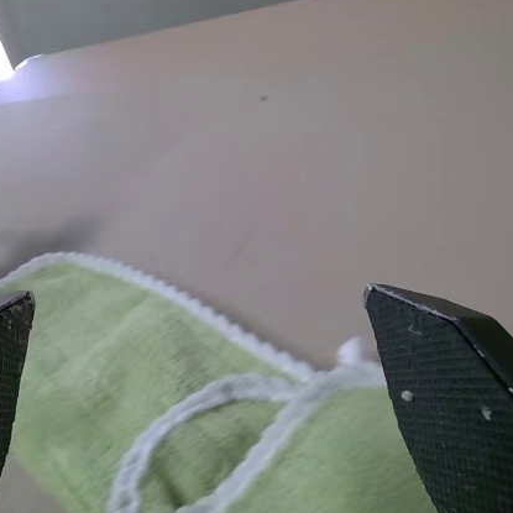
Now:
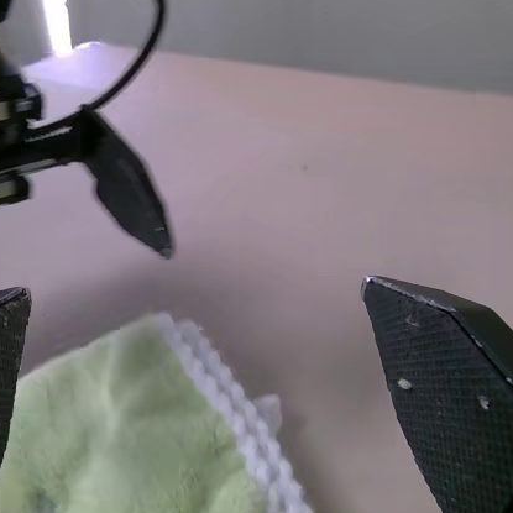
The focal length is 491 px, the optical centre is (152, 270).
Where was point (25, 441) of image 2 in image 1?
[62, 424]
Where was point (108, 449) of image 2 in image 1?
[145, 402]
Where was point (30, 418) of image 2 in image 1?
[60, 401]
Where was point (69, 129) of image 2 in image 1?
moved
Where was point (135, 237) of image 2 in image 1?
moved
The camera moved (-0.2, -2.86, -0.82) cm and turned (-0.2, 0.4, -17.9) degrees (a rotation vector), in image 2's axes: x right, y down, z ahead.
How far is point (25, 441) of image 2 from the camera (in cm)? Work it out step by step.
In image 1: (62, 424)
Lens distortion: small
With the camera's turn undone = (62, 424) rotated by (0.2, -0.4, 17.9) degrees = (16, 387)
Shift in y = 387 - 441 = -54 px
Pixels from centre = 387 - 270 = 117 px
Depth = (focal length * move down - pixels from centre * move ahead) / shift = (491 * (-2.86) - 117 * (-0.82)) / (-54) = (-1404.26 - (-95.94)) / (-54) = -1308.32 / (-54) = 24.2 cm
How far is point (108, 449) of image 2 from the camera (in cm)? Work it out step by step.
In image 1: (145, 402)
Lens distortion: small
With the camera's turn undone = (145, 402) rotated by (0.2, -0.4, 17.9) degrees = (102, 391)
Shift in y = 391 - 449 = -58 px
Pixels from centre = 391 - 270 = 121 px
Depth = (focal length * move down - pixels from centre * move ahead) / shift = (491 * (-2.86) - 121 * (-0.82)) / (-58) = (-1404.26 - (-99.22)) / (-58) = -1305.04 / (-58) = 22.5 cm
